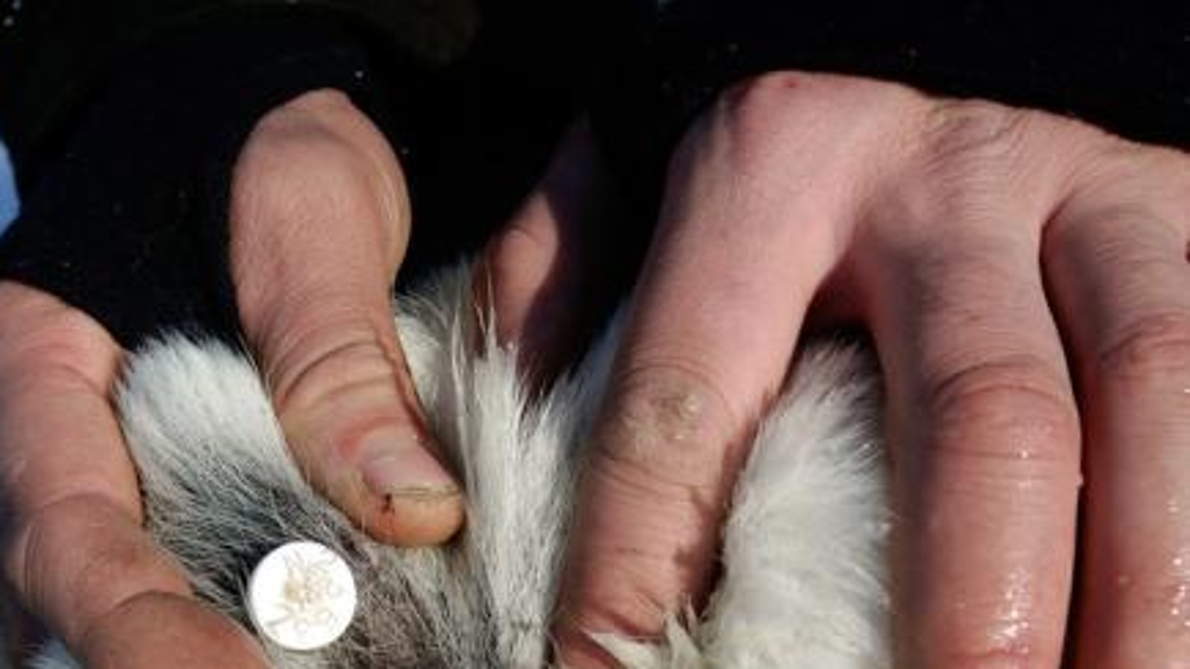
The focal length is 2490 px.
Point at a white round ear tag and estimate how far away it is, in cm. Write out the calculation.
Position in the image: (302, 596)
Edges: (294, 648), (311, 541)
Span in the image = √((311 - 294)² + (648 - 541)²) = 108 px
Real span ≈ 1.7 cm
Distance from the camera = focal length · real span / span in the image = 2490 · 1.7 / 108 = 39.2 cm
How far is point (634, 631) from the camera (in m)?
0.373
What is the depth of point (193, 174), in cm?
50.2
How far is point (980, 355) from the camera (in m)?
0.384
